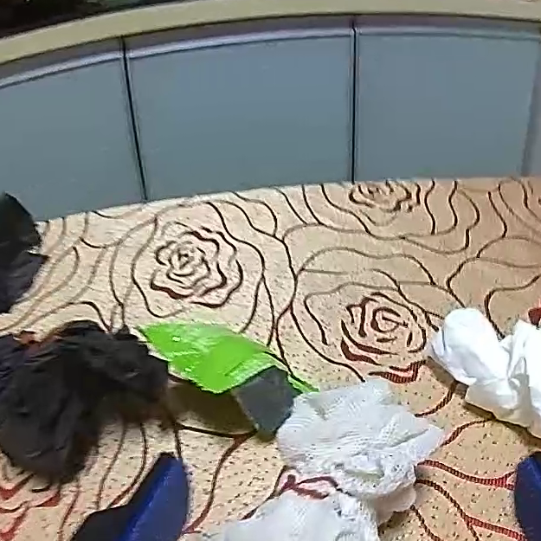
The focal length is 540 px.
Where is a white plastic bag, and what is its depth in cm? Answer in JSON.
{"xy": [537, 371], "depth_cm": 18.4}
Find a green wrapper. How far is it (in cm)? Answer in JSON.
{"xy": [219, 357], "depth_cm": 18.2}
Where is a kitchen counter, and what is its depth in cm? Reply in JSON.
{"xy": [209, 10], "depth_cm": 67.6}
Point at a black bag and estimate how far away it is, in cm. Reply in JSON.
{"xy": [35, 366], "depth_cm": 15.1}
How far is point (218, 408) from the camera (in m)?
0.21
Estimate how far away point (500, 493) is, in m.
0.18
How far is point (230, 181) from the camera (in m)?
0.86
